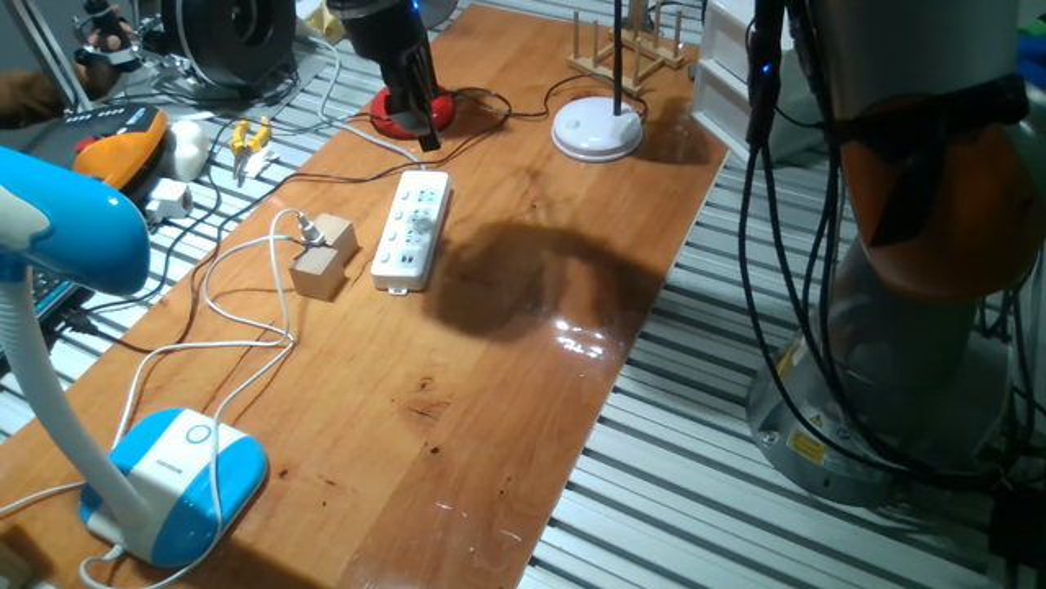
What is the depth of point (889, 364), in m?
0.66
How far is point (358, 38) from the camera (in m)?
0.73
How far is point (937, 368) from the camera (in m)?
0.65
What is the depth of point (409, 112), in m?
0.75
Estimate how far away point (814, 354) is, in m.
0.70
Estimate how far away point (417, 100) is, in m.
0.79
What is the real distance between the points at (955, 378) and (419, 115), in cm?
56.2
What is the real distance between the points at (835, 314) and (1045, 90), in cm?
23.7
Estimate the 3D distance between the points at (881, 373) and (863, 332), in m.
0.04
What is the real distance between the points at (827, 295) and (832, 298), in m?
0.007
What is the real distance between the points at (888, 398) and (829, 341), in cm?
7.0
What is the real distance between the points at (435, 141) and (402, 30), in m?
0.14
